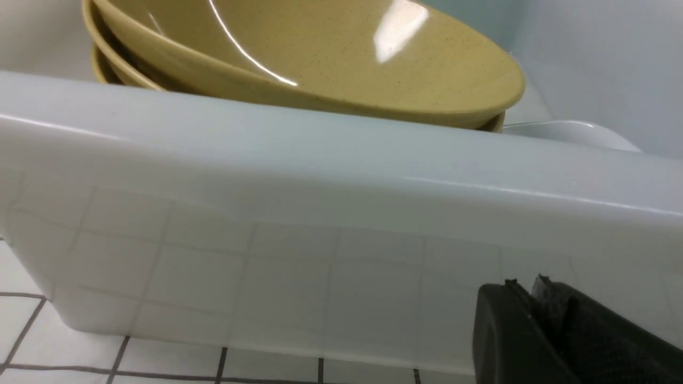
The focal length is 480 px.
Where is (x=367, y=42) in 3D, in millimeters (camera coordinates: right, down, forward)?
(18, -111, 344)

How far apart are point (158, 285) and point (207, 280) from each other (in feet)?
0.074

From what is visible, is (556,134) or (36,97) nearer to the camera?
(36,97)

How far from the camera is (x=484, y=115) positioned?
0.646 feet

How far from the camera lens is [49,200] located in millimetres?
160

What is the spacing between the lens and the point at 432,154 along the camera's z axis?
0.423ft

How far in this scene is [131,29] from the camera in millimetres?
181

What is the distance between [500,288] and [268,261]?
0.089 m

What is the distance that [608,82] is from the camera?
400 millimetres

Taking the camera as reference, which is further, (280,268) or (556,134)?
(556,134)

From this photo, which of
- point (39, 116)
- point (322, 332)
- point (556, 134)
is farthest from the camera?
point (556, 134)

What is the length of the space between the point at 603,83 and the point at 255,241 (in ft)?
1.188

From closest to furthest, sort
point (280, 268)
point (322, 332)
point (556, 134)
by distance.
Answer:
point (280, 268) → point (322, 332) → point (556, 134)

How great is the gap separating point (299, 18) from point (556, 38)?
292mm

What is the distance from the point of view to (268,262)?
0.174 m

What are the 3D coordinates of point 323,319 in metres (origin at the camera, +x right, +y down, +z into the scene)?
(-0.008, 0.051, 0.203)

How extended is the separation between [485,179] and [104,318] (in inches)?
7.29

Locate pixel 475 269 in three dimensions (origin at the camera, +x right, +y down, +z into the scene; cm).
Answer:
(4.5, 2.4, 16.4)

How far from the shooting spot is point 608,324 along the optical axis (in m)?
0.097

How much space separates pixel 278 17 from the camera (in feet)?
1.103

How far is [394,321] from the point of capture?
0.199 meters

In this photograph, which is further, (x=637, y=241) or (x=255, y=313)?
(x=255, y=313)

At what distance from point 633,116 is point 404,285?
28.8 centimetres
